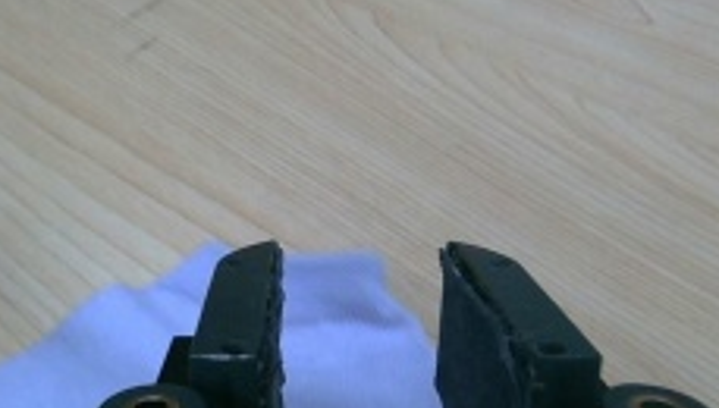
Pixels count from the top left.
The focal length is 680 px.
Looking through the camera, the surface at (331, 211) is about 8 inches away.
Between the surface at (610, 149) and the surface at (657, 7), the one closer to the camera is the surface at (610, 149).
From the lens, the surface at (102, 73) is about 10 inches away.
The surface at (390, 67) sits 10 inches from the camera.
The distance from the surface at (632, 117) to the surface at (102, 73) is 7 inches.
